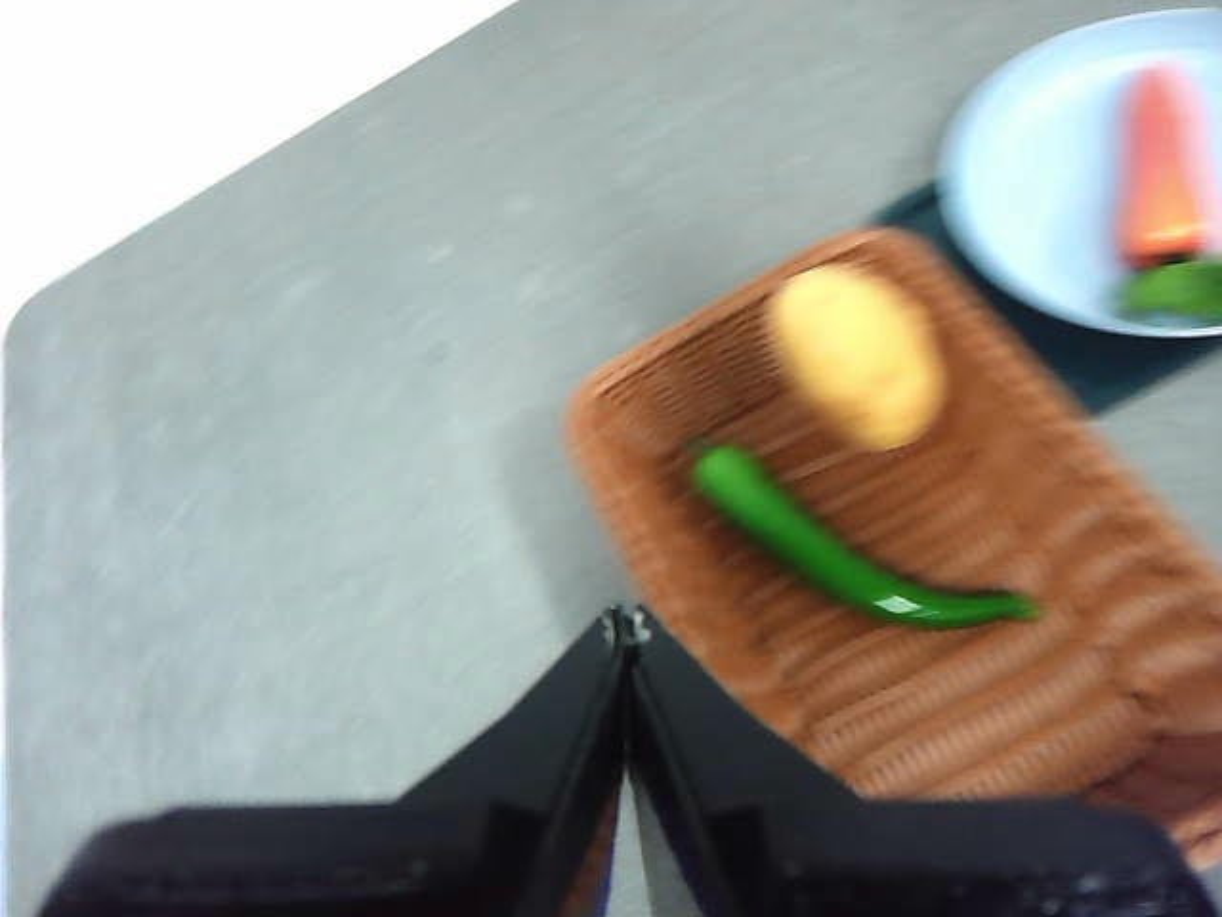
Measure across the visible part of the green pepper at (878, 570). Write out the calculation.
Physical span ≈ 14.4 cm
Edges: (694, 474), (978, 623)
Span in pixels = sqrt((978 - 694)^2 + (623 - 474)^2) = 321 px
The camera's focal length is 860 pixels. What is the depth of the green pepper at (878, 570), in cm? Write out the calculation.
Depth = focal length * physical span / span in pixels = 860 * 14.4 / 321 = 38.6 cm
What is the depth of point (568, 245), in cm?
57.7
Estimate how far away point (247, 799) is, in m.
0.473
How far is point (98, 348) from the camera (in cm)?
68.8
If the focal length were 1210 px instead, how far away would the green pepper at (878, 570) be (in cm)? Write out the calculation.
Depth = focal length * physical span / span in pixels = 1210 * 14.4 / 321 = 54.3 cm
